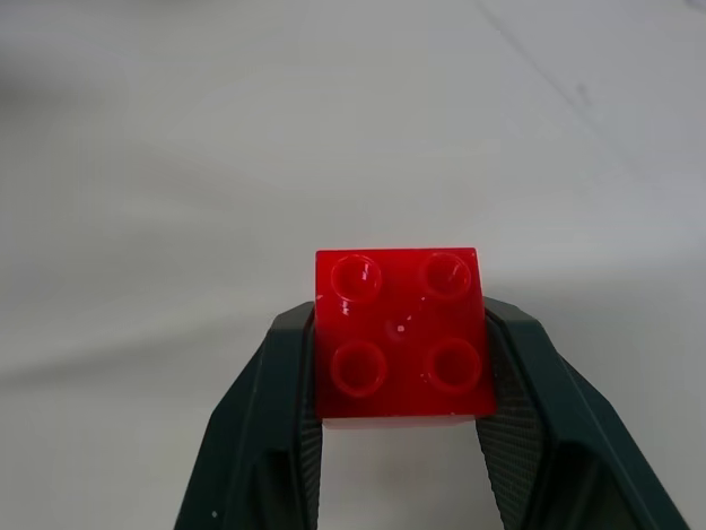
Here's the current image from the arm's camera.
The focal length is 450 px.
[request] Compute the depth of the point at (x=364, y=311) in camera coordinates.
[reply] Maybe 3.1 inches.
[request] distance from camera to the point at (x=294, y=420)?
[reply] 2.4 inches or so.
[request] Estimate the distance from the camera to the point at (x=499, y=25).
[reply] Roughly 8.9 inches from the viewpoint.
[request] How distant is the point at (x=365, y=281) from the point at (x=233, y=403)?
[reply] I'd say 1.2 inches.
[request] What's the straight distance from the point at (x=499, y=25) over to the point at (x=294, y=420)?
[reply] Around 9.2 inches, point to point.
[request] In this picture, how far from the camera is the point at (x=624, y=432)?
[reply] The point at (x=624, y=432) sits about 2.4 inches away.
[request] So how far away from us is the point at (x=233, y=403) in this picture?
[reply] Roughly 2.5 inches from the viewpoint.
